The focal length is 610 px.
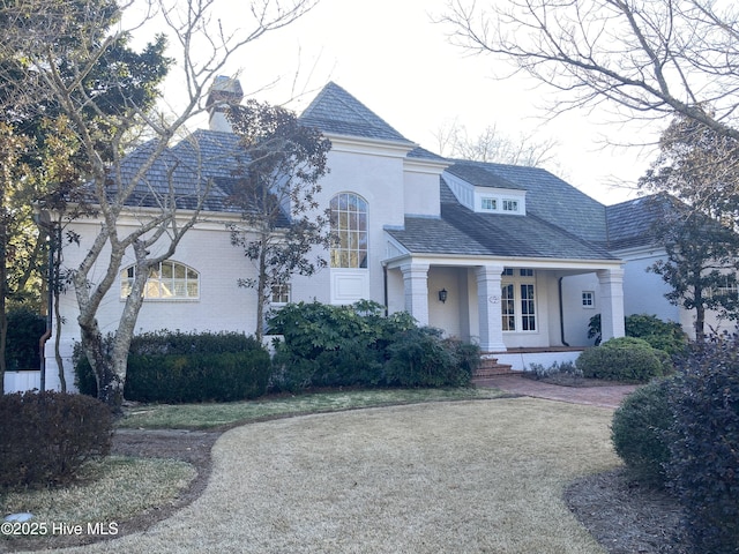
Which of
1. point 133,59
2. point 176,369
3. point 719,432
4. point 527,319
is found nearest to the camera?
point 719,432

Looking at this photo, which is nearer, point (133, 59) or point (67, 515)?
point (67, 515)

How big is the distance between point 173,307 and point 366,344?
198 inches

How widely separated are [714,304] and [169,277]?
16.3 m

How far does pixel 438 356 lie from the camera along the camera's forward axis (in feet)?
46.9

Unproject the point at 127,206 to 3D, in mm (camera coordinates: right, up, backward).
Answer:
(-5967, 1752, -15000)

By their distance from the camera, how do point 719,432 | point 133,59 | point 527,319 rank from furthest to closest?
point 527,319
point 133,59
point 719,432

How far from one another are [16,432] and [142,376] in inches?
271

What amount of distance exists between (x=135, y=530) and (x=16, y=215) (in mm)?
15510

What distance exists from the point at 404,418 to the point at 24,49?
8530 millimetres

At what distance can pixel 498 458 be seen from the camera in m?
7.32

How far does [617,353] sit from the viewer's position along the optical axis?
16.3 metres

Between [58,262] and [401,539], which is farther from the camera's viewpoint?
[58,262]

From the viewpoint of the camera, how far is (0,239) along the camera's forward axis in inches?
496

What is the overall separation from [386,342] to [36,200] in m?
8.85

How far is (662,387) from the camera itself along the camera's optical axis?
6145 millimetres

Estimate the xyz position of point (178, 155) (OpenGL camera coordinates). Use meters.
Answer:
(-5.43, 3.46, -17.28)

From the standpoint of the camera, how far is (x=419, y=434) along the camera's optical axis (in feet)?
29.5

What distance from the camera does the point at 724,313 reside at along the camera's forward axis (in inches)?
739

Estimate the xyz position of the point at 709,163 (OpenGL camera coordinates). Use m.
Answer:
(4.55, 1.52, -8.14)

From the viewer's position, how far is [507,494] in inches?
231

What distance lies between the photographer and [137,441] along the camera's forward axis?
870cm

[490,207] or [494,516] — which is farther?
[490,207]
